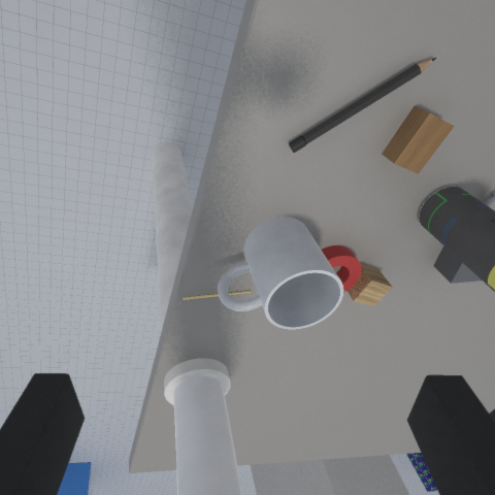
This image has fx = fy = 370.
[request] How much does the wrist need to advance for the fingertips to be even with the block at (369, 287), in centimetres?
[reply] 25.9 cm.
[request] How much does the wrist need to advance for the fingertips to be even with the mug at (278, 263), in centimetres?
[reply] 19.9 cm.
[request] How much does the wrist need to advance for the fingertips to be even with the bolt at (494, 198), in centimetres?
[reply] 30.2 cm.
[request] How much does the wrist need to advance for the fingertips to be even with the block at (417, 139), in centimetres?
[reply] 25.7 cm.
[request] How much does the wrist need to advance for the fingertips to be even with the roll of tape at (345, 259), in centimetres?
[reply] 26.4 cm.
